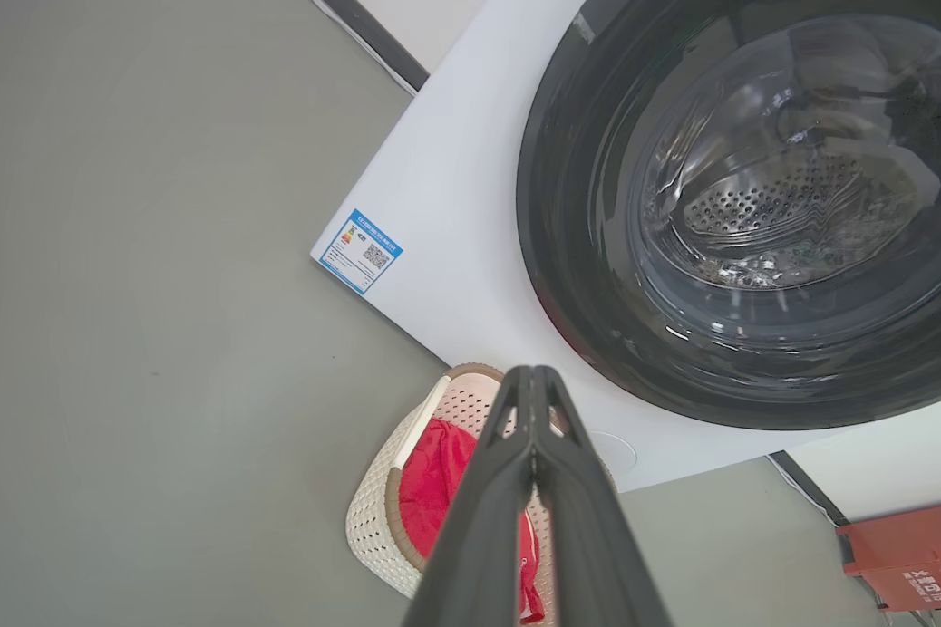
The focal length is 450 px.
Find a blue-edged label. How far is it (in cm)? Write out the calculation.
Location: (361, 255)
Edge pixels: (337, 235), (381, 273)
Size in pixels = sqrt((381 - 337)^2 + (273 - 235)^2) = 58 px
Real size: about 6.8 cm
Distance from the camera = focal length * real size / size in pixels = 450 * 6.8 / 58 = 52.8 cm
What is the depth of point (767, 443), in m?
0.568
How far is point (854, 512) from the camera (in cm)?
131.2
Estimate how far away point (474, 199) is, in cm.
45.9
